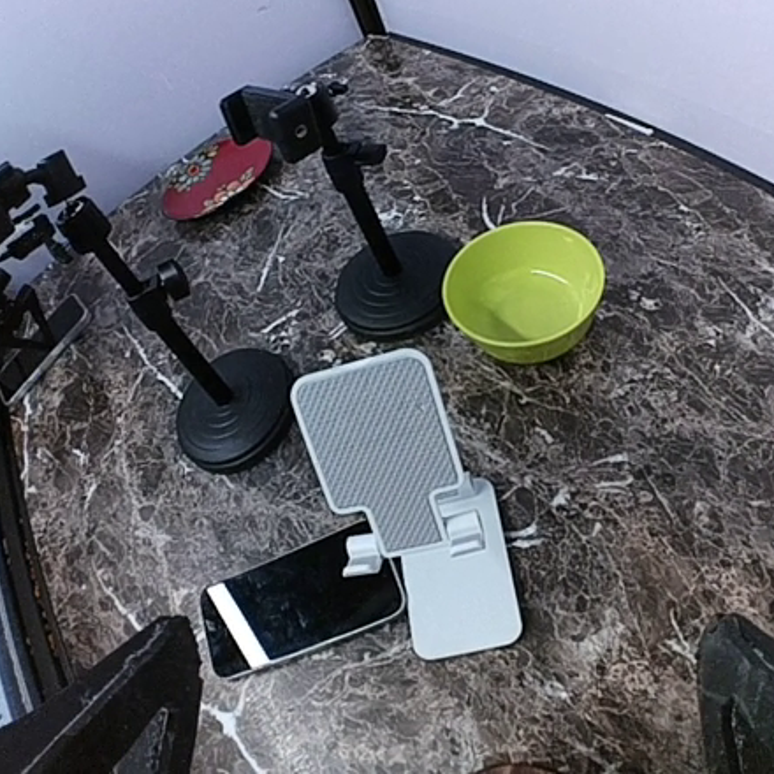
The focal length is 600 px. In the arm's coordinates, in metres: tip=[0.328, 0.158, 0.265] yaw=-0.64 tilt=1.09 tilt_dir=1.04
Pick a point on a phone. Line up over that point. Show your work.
Phone: pixel (289, 607)
Spot straight below the gripper: (552, 711)
Gap right in the image: about -0.164 m
Gap up in the image: about 0.068 m
Image right, in the arm's axes = (cos(yaw), sin(yaw)) = (cos(-0.64), sin(-0.64)) = (0.802, -0.597)
Image up, in the arm's axes = (-sin(yaw), cos(yaw)) = (0.597, 0.802)
Move = gap right * image right + gap up * image up = -0.164 * (0.802, -0.597) + 0.068 * (0.597, 0.802) = (-0.091, 0.152) m
Goal = tip + move = (0.328, 0.158) + (-0.091, 0.152) = (0.237, 0.310) m
Length of the move = sqrt((-0.091)^2 + 0.152^2) = 0.177 m
Lined up before the move (within 0.02 m)? 0.177 >= 0.02, so no
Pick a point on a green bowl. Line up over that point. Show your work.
Green bowl: pixel (523, 285)
Spot straight below the gripper: (552, 711)
Gap right in the image: about 0.005 m (as if seen from straight overhead; perspective puts the point's pixel left of the landing spot)
Gap up in the image: about 0.298 m
Image right, in the arm's axes = (cos(yaw), sin(yaw)) = (cos(-0.64), sin(-0.64)) = (0.802, -0.597)
Image up, in the arm's axes = (-sin(yaw), cos(yaw)) = (0.597, 0.802)
Move = gap right * image right + gap up * image up = 0.005 * (0.802, -0.597) + 0.298 * (0.597, 0.802) = (0.182, 0.236) m
Goal = tip + move = (0.328, 0.158) + (0.182, 0.236) = (0.510, 0.394) m
Length of the move = sqrt(0.182^2 + 0.236^2) = 0.298 m
Lined up before the move (within 0.02 m)? 0.298 >= 0.02, so no
